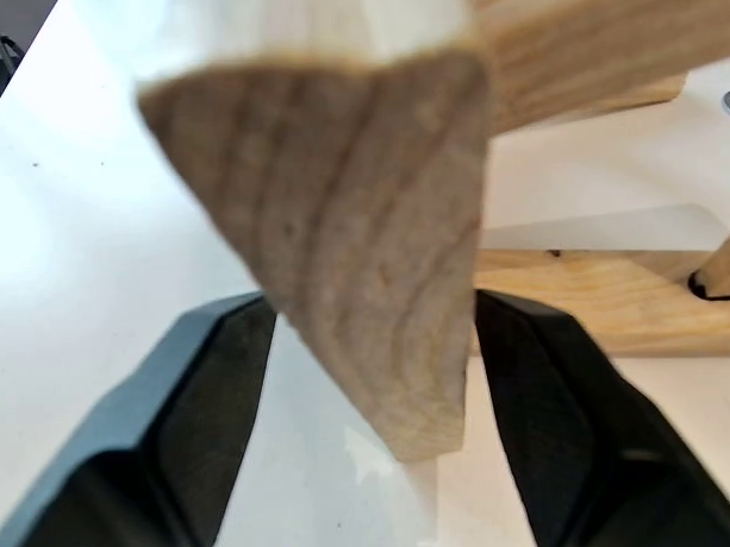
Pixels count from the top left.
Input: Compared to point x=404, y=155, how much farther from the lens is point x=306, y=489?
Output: about 8.3 cm
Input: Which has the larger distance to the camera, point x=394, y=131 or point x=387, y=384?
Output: point x=387, y=384
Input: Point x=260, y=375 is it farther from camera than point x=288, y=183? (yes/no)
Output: yes
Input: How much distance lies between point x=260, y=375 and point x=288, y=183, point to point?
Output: about 5.4 cm
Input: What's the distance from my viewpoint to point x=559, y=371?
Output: about 6.0 cm
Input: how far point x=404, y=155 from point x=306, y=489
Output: about 13.0 cm
